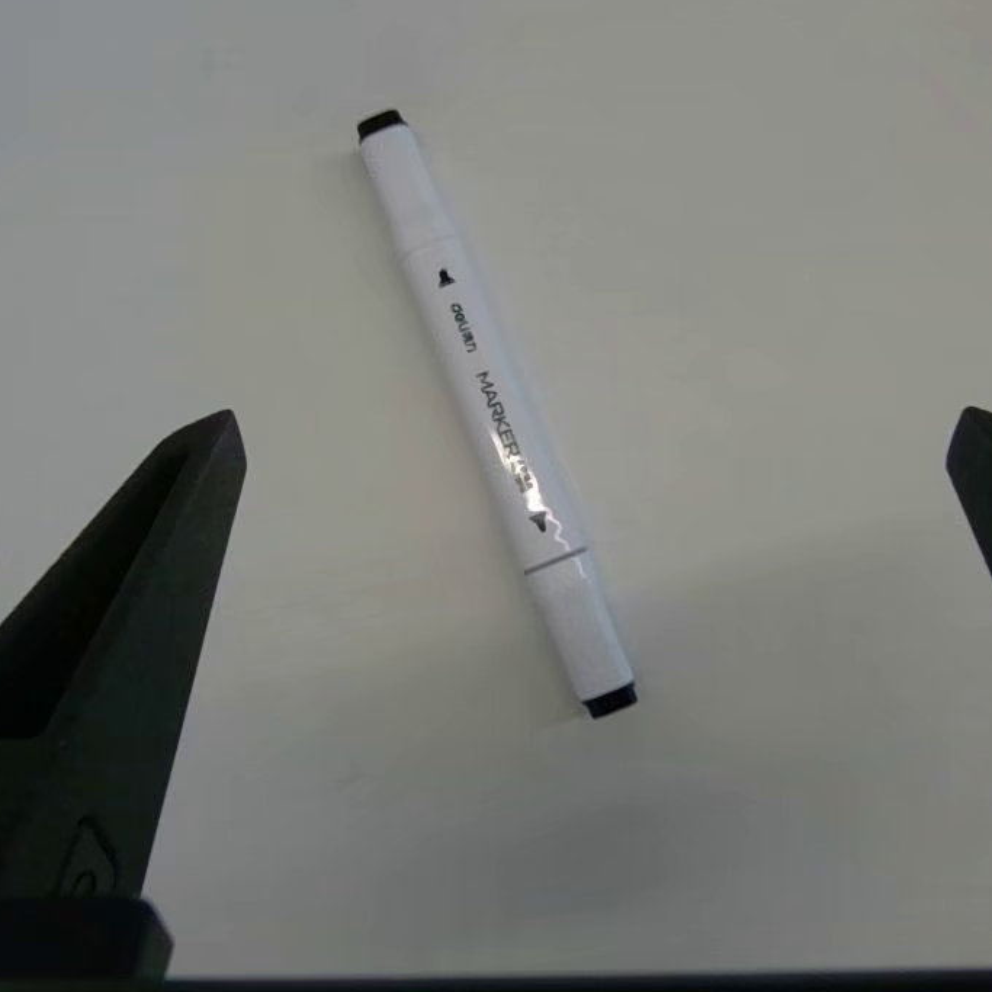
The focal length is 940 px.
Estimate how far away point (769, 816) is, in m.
0.220
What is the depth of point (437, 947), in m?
0.220
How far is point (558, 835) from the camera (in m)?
0.222
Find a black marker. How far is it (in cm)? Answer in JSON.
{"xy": [497, 411], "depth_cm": 21.7}
